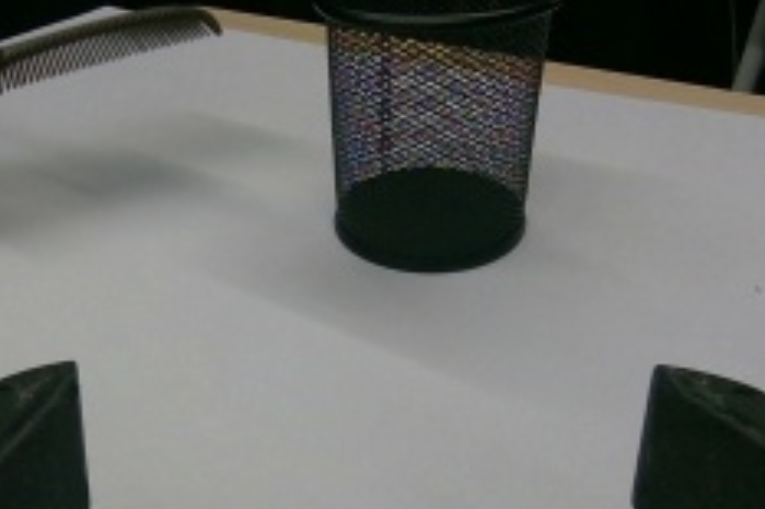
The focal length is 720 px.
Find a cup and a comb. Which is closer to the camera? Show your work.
Cup: pixel (435, 24), depth ≈ 22.3 cm
Comb: pixel (113, 37), depth ≈ 33.4 cm
Depths: 22.3 < 33.4
Answer: cup
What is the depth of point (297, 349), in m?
0.258
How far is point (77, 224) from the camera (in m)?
0.339
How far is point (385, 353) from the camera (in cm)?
25.3
